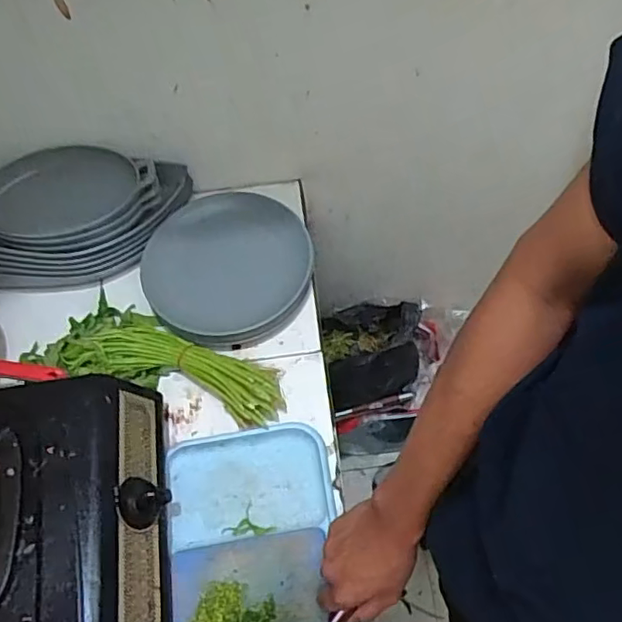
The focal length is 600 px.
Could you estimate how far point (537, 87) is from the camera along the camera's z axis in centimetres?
87.3

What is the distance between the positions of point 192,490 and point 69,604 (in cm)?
18.1

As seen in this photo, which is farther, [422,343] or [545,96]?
[422,343]

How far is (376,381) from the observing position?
3.699ft

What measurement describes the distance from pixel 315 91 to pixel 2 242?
17.66 inches

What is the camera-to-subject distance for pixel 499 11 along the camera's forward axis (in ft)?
2.404

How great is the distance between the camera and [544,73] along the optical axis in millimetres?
845

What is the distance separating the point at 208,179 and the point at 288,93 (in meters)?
0.191

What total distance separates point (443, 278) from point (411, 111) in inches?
17.11

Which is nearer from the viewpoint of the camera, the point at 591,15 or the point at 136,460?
the point at 136,460

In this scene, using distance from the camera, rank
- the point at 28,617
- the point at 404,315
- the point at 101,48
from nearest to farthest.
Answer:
1. the point at 28,617
2. the point at 101,48
3. the point at 404,315

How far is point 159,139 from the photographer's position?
0.848m

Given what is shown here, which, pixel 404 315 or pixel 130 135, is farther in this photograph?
pixel 404 315

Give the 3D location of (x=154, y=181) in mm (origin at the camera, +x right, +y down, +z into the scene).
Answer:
(-202, -167, 789)

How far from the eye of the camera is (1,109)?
30.45 inches

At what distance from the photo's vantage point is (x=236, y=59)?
2.433 ft

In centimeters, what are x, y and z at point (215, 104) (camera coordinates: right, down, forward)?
(-12.3, -26.6, 79.1)

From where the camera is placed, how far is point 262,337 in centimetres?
78.1

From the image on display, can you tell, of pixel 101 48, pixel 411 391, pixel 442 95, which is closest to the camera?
pixel 101 48

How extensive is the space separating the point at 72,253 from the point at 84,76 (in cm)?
22.2

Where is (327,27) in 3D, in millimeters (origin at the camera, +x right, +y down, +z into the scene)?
(21, -335, 723)

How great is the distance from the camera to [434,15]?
2.376 feet

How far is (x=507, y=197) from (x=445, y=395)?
71.8 cm
